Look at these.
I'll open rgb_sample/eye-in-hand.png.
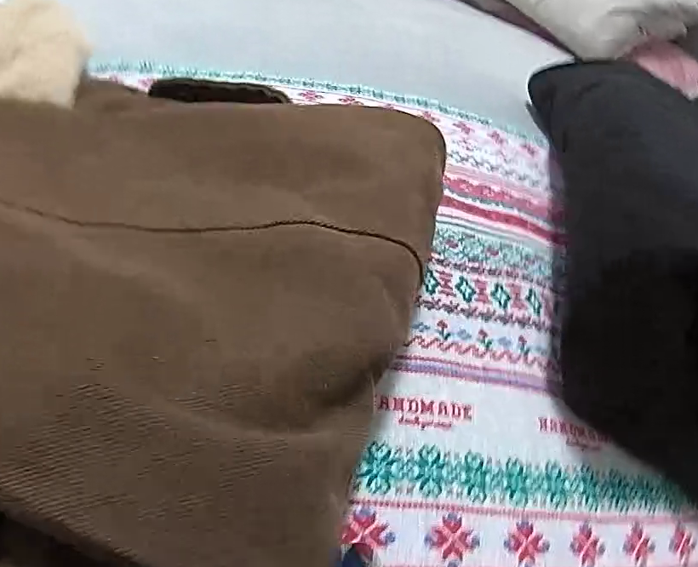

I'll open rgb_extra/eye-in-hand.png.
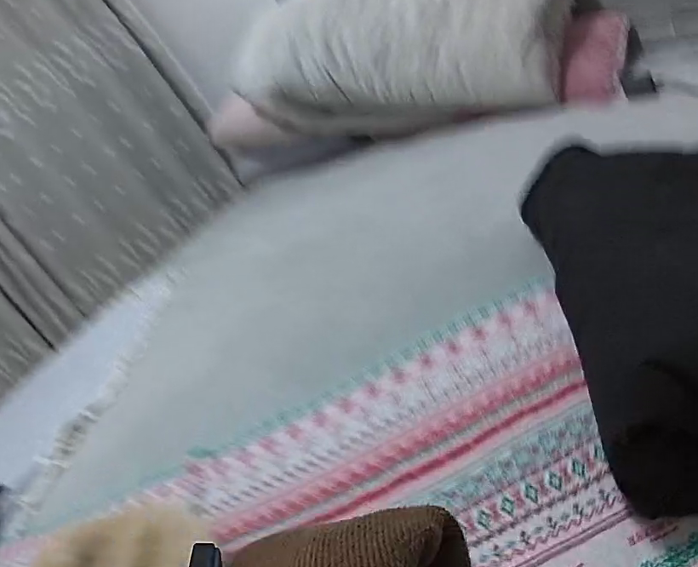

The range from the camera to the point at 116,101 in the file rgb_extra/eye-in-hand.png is 2488 mm.
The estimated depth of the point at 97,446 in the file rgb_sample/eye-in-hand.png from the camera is 91 mm.
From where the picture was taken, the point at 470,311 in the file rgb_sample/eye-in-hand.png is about 209 mm away.
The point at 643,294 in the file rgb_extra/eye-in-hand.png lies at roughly 265 mm from the camera.
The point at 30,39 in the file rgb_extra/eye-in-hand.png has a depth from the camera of 2191 mm.
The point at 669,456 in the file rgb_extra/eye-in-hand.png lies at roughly 215 mm from the camera.
